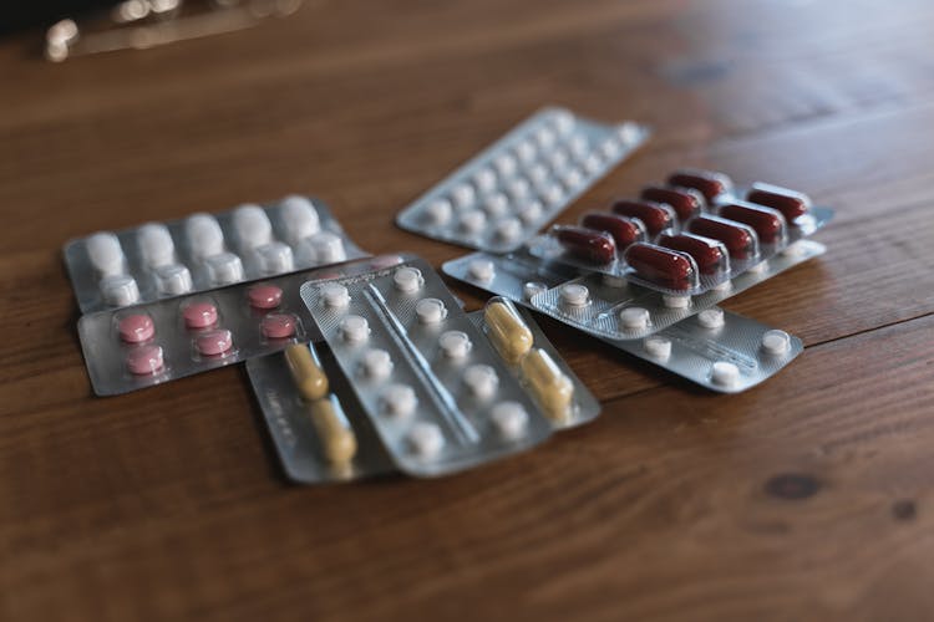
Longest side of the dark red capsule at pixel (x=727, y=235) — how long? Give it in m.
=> 0.018
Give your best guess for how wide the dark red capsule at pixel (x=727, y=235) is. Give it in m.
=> 0.006
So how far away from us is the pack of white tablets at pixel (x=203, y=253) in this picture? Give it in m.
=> 0.427
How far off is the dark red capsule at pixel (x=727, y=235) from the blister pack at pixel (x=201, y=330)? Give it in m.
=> 0.133
